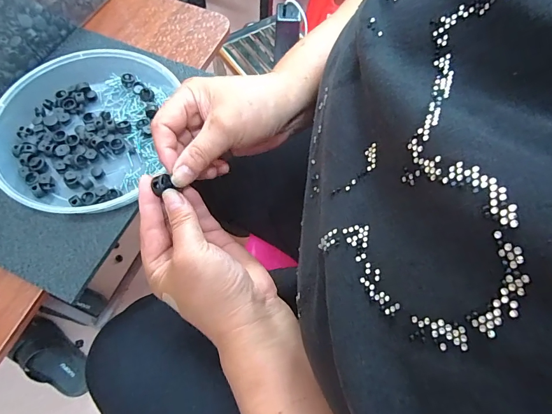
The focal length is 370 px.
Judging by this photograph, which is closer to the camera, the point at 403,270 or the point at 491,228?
the point at 491,228

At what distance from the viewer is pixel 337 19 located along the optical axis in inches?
12.52

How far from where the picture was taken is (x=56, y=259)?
0.396 m

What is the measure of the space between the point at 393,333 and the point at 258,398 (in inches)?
5.18

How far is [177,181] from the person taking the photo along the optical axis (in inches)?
10.83

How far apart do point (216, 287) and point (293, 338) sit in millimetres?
65

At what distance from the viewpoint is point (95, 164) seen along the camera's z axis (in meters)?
0.442

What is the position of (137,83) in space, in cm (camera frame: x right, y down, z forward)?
(-18.8, -16.8, 49.2)

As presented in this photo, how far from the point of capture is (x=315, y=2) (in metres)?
1.303

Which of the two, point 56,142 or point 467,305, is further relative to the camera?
point 56,142

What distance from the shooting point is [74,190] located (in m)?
0.428

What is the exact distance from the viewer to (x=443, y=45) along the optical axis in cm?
16.8

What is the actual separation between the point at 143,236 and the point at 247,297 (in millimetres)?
93

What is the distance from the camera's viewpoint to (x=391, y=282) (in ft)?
0.458

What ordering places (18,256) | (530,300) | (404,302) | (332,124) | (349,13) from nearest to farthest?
(530,300) < (404,302) < (332,124) < (349,13) < (18,256)

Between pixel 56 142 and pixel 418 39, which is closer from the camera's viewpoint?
pixel 418 39

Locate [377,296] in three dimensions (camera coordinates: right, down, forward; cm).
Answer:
(3.8, 3.4, 14.3)

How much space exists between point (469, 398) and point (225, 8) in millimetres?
1656

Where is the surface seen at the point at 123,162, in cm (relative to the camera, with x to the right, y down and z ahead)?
(-18.9, -5.5, 44.7)

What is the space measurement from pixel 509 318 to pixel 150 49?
0.585 m

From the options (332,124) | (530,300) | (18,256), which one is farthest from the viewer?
(18,256)

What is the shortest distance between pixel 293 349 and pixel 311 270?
0.089 metres

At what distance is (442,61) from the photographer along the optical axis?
0.168 metres
